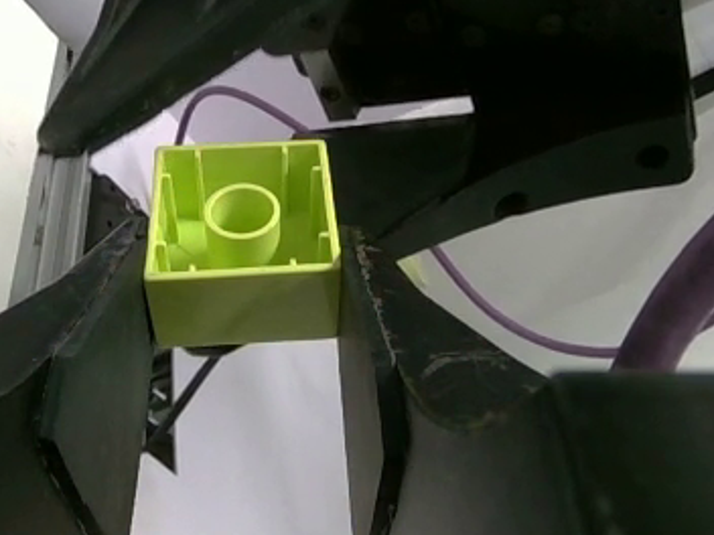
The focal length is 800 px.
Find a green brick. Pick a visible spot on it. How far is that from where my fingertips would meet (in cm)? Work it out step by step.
Where the fingertips would meet: at (248, 239), depth ≈ 14.9 cm
Green brick: at (244, 252), depth ≈ 13.3 cm
Ahead = object depth - fingertip depth = 13.3 - 14.9 = -1.6 cm
Right of the fingertips ≈ 0.0 cm
Down from the fingertips ≈ 0.0 cm
Total distance = sqrt(ahead^2 + right^2 + down^2) = sqrt((-1.6)^2 + 0.0^2 + 0.0^2) = 1.6 cm
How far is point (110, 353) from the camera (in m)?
0.104
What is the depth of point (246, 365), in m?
0.736
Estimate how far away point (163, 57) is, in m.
0.141
